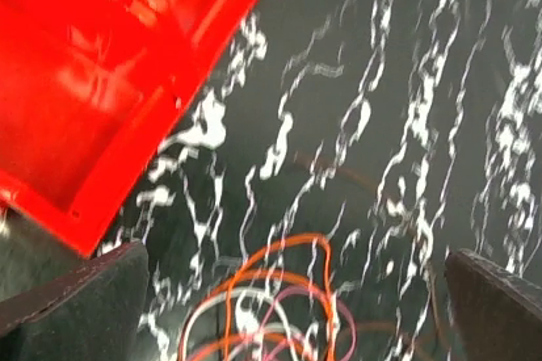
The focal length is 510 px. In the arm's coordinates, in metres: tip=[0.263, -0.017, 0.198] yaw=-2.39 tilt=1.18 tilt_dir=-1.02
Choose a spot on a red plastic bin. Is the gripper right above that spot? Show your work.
Red plastic bin: pixel (63, 5)
Spot straight below the gripper: (162, 295)
Gap right in the picture ≈ -0.077 m
Gap up in the picture ≈ 0.152 m
Picture right, in the arm's axes = (cos(yaw), sin(yaw)) = (cos(-2.39), sin(-2.39)) = (-0.731, -0.683)
Picture up, in the arm's axes = (-sin(yaw), cos(yaw)) = (0.683, -0.731)
Move = gap right × picture right + gap up × picture up = -0.077 × (-0.731, -0.683) + 0.152 × (0.683, -0.731) = (0.160, -0.059) m
Target = tip + move = (0.263, -0.017) + (0.160, -0.059) = (0.423, -0.076) m
Length of the move = √(0.160² + (-0.059)²) = 0.171 m
Lined up (within 0.02 m)? 0.171 ≥ 0.02, so no
